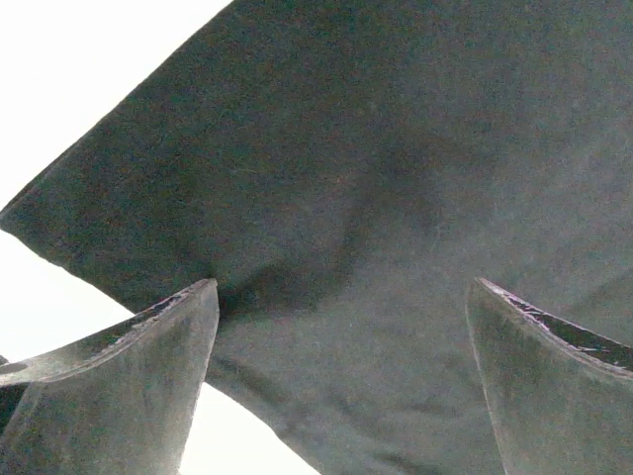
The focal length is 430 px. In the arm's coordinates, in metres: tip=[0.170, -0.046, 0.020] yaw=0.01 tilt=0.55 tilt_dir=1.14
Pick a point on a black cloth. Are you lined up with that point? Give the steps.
Black cloth: at (417, 198)
Going straight down, the gripper lands at: (330, 273)
Gap right in the image ≈ 0.034 m
Gap up in the image ≈ 0.028 m
Image right, in the arm's axes = (cos(yaw), sin(yaw)) = (cos(0.01), sin(0.01)) = (1.000, 0.010)
Image up, in the arm's axes = (-sin(yaw), cos(yaw)) = (-0.010, 1.000)
Move = gap right × image right + gap up × image up = 0.034 × (1.000, 0.010) + 0.028 × (-0.010, 1.000) = (0.034, 0.028) m
Goal = tip + move = (0.170, -0.046) + (0.034, 0.028) = (0.204, -0.018) m
Distance to move = √(0.034² + 0.028²) = 0.044 m
Lined up (within 0.02 m)? 0.044 ≥ 0.02, so no
